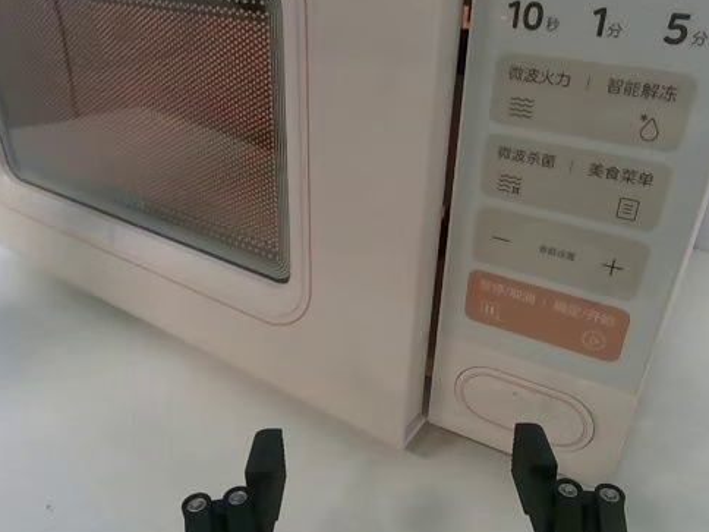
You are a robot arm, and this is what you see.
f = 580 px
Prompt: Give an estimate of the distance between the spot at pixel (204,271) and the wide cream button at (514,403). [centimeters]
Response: approx. 16.1 cm

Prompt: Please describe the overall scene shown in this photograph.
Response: A light-coloured microwave oven stands on a white surface, with its door slightly ajar beside a control panel bearing Chinese labels. Two black gripper fingers extend into view from the bottom edge of the picture.

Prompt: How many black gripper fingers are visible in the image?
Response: There are two black gripper fingers visible.

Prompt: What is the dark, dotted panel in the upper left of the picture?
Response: A microwave door window.

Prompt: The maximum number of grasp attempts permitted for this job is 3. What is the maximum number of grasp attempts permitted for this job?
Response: 3 attempts.

